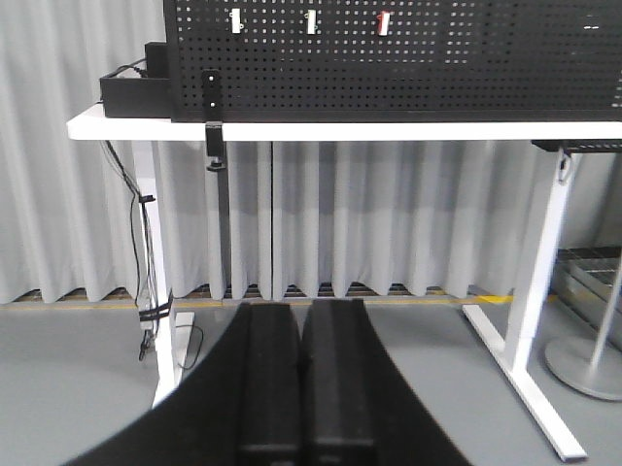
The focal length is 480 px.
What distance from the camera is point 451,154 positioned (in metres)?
1.677

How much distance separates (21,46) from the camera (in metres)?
1.494

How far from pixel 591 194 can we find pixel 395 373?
7.150ft

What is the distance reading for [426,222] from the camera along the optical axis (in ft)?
5.763

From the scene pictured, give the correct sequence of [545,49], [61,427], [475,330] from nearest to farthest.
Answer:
1. [545,49]
2. [61,427]
3. [475,330]

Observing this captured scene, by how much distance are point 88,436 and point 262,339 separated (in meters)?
1.381

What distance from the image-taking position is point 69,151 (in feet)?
5.153

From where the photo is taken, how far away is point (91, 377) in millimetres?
1449

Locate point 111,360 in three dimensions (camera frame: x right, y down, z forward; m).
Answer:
(-0.593, 0.465, 1.516)

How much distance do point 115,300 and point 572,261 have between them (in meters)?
1.757

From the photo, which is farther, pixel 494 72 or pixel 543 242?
pixel 543 242

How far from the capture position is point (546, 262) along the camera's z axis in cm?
132.4

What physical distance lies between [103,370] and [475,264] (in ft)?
4.515

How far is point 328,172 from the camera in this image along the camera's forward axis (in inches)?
65.89

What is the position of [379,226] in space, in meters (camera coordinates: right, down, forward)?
(0.292, 0.050, 1.756)

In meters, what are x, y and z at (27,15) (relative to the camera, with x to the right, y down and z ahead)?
(-0.830, -0.606, 1.466)

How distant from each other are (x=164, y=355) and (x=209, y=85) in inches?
32.44

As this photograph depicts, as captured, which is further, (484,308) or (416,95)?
(484,308)

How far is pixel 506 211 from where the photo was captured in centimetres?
176.1

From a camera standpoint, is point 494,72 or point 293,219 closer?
point 494,72

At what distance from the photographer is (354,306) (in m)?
0.111

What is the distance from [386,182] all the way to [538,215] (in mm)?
523

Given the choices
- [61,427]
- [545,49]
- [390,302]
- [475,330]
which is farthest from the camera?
[390,302]
